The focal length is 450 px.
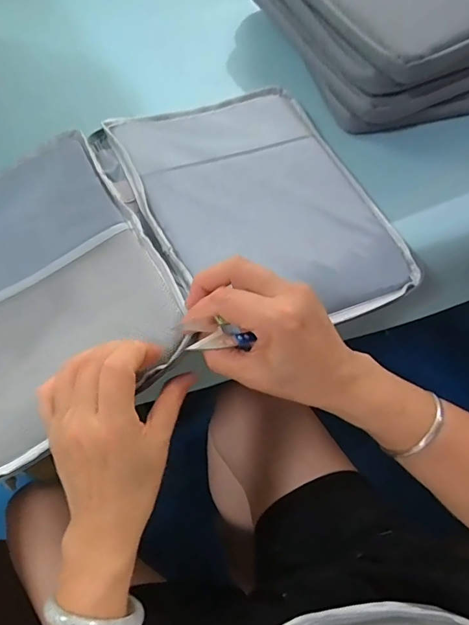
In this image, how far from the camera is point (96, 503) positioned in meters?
0.268

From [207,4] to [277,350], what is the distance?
0.519m

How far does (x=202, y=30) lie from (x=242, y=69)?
3.06 inches

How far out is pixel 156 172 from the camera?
1.397ft

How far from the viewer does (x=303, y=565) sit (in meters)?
0.464

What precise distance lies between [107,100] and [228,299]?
0.385 m

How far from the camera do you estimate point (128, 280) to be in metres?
0.361

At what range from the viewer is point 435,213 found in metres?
0.574

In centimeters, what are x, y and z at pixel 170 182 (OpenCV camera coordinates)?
(-6.1, -11.8, 42.4)

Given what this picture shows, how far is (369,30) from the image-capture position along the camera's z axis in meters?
0.457

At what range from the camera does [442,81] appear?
1.543 ft

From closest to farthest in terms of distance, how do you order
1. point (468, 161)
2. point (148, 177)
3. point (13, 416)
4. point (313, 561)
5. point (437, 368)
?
point (13, 416) → point (148, 177) → point (313, 561) → point (468, 161) → point (437, 368)

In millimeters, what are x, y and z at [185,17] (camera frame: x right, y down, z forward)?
(-65, -370, 601)

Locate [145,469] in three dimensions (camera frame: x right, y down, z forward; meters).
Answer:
(-0.057, 0.101, 0.276)

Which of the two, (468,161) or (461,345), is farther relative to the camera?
(461,345)

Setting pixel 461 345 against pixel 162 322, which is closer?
pixel 162 322

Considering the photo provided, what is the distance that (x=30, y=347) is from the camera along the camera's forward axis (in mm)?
353

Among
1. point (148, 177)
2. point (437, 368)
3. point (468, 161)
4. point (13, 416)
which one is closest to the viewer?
point (13, 416)

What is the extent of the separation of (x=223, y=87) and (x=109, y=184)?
232 mm

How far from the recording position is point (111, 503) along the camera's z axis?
10.50 inches

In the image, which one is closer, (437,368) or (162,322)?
(162,322)

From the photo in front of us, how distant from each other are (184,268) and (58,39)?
1.349 ft

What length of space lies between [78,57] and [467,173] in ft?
1.574
